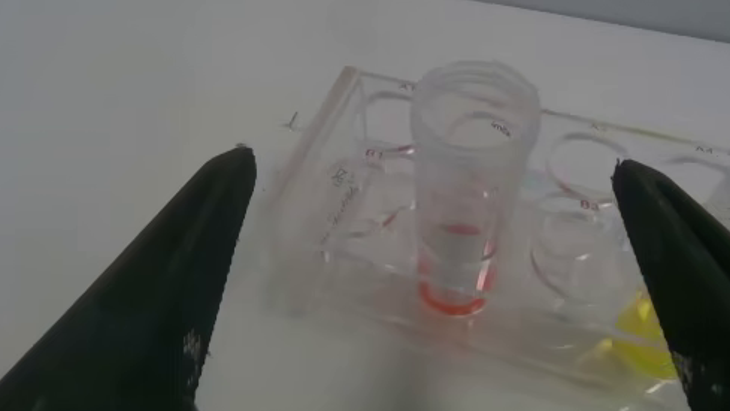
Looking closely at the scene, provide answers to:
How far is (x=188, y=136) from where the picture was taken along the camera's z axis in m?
0.30

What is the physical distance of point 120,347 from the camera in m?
0.07

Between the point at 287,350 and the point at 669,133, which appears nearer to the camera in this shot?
the point at 287,350

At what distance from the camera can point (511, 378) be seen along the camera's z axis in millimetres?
194

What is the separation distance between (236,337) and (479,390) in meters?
0.11

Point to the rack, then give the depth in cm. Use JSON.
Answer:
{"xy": [517, 275], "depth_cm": 21.3}

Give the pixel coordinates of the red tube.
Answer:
(465,186)

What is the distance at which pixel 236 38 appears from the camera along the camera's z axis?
35.1 cm

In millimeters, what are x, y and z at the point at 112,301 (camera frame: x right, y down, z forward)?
(-39, 15, 78)

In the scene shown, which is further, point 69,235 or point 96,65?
point 96,65

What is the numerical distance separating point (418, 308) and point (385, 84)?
15.6 cm

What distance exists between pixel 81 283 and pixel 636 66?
34.0 cm

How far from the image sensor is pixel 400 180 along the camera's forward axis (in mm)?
263

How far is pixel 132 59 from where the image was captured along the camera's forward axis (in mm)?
348

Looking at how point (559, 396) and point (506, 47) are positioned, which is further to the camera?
point (506, 47)

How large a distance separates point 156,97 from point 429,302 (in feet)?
0.74

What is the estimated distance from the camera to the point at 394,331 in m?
0.21

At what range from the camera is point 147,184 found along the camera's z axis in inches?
10.91

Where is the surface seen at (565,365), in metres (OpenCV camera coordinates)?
(0.081, 0.064, 0.192)
